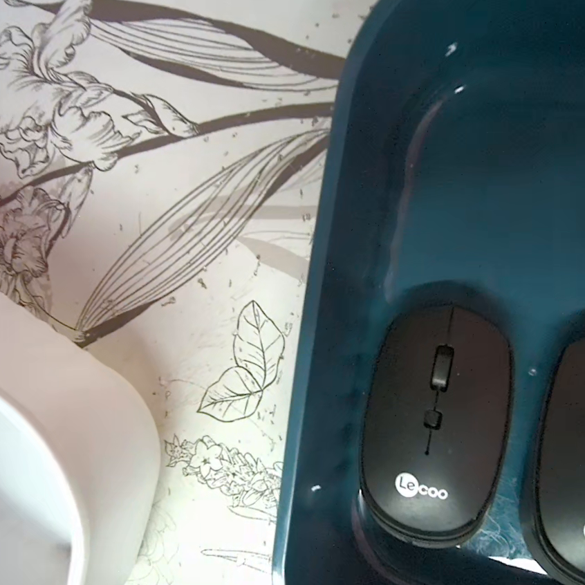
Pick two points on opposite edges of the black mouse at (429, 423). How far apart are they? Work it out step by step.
Physical size ≈ 5.6 cm
Edges: (366, 412), (506, 437)
Size in pixels = √((506 − 366)² + (437 − 412)²) = 142 px
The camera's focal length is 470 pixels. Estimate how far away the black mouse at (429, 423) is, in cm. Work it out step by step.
Distance = focal length × physical size ÷ size in pixels = 470 × 5.6 ÷ 142 = 18.5 cm
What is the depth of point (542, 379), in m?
0.196
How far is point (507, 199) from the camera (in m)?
0.192
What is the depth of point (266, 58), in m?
0.221
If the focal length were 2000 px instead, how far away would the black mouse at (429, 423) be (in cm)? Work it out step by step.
Distance = focal length × physical size ÷ size in pixels = 2000 × 5.6 ÷ 142 = 78.9 cm
